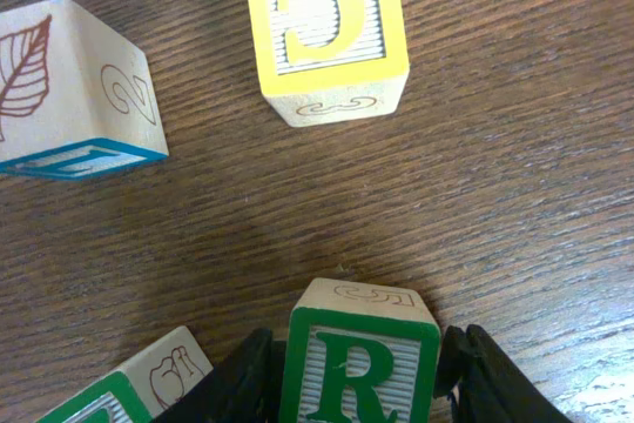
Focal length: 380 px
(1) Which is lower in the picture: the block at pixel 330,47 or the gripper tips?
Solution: the gripper tips
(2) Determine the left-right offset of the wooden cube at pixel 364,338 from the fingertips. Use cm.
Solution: 0.5 cm to the right
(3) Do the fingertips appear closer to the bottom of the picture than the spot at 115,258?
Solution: yes
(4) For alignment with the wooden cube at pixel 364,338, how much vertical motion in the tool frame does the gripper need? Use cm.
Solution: 1.5 cm up
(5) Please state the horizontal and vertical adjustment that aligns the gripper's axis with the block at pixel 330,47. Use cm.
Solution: 0.2 cm to the left, then 6.9 cm up
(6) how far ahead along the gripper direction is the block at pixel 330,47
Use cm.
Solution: 1.6 cm
